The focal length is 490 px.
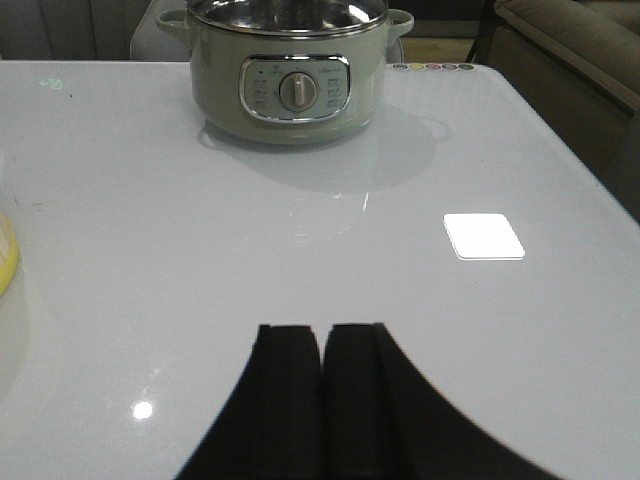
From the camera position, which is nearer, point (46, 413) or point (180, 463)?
point (180, 463)

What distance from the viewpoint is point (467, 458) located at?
71 mm

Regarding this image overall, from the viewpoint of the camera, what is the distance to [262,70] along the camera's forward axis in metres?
0.520

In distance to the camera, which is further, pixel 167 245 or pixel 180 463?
pixel 167 245

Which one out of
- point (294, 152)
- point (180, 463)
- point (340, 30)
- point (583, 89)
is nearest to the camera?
point (180, 463)

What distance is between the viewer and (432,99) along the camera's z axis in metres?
0.738

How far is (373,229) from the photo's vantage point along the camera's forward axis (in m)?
0.485

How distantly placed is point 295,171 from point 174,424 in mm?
318

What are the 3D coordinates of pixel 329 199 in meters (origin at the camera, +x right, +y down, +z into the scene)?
(0.014, -0.031, 0.525)

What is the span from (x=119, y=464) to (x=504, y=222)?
403 millimetres

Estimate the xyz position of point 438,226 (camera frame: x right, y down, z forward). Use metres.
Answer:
(0.123, -0.002, 0.496)

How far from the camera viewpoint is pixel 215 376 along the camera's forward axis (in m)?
0.350

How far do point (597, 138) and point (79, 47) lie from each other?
140.4 centimetres

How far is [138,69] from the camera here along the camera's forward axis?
784 mm

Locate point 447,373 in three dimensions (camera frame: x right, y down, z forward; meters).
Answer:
(0.096, 0.106, 0.361)

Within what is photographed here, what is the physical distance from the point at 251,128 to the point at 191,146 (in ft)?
0.288

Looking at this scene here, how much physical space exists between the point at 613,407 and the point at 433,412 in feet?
1.101

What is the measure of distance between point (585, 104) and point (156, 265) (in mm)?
1153

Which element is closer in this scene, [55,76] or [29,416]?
[29,416]

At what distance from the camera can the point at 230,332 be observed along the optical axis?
37.8cm

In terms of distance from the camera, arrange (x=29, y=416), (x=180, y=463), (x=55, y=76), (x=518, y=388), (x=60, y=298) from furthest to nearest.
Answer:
(x=55, y=76) → (x=60, y=298) → (x=518, y=388) → (x=29, y=416) → (x=180, y=463)

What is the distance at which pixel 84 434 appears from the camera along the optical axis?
0.317 meters

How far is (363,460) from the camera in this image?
8.0 centimetres
